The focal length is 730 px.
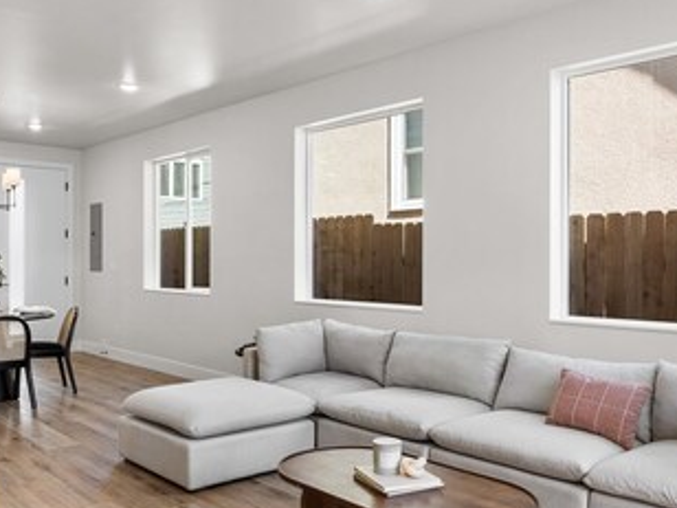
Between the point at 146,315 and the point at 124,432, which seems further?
the point at 146,315

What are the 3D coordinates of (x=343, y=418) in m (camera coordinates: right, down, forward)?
(0.04, 0.96, 4.22)

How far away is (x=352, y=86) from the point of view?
5.42 metres

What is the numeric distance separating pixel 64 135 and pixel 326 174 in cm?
380

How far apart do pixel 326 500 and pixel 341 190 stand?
321 cm

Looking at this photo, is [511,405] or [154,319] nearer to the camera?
[511,405]

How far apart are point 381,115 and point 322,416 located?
2229mm

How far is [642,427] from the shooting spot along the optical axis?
11.2ft

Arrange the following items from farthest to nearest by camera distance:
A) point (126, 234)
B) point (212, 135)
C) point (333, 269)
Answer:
point (126, 234) → point (212, 135) → point (333, 269)

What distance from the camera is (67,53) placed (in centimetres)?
509

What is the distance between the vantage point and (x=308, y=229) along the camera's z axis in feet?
19.5

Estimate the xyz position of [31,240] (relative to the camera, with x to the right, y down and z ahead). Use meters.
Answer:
(-3.62, -0.15, 8.73)

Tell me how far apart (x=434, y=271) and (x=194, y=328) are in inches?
124

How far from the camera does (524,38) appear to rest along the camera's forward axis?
4.27m

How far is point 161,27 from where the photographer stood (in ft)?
14.9

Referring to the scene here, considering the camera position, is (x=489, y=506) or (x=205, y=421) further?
(x=205, y=421)

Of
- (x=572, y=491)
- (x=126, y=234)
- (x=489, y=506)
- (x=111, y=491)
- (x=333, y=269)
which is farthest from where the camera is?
(x=126, y=234)

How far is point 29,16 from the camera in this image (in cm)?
432

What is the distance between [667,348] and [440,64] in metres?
2.28

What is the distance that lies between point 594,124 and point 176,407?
2820 mm

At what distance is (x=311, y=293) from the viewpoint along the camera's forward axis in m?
5.96

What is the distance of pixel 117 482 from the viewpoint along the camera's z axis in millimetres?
4034

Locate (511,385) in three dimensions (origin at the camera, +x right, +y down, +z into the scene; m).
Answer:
(0.95, 0.73, 3.98)
